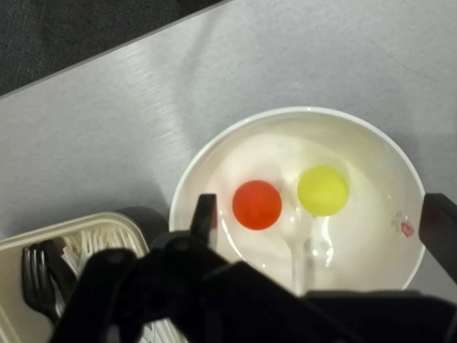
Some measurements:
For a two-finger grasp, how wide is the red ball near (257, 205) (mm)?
About 39 mm.
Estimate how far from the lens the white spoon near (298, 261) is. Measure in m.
About 0.31 m.
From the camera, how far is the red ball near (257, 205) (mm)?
About 294 mm.
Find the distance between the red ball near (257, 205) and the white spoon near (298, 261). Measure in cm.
About 6 cm.
